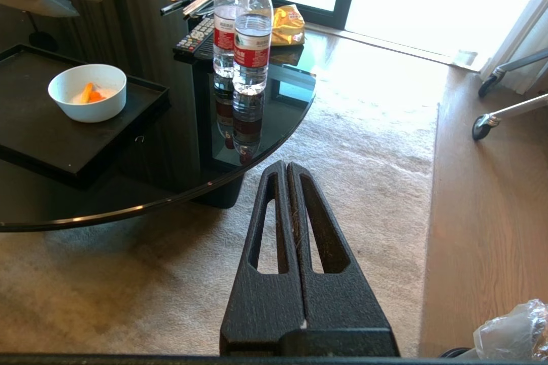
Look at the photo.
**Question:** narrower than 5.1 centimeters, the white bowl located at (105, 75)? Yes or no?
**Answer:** No

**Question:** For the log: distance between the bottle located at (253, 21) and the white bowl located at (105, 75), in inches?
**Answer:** The distance is about 11.1 inches.

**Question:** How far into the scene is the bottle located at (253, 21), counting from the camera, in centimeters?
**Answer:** It's roughly 53.7 centimeters from the lens.

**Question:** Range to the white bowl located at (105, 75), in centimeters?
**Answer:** Looks like 58.2 centimeters.

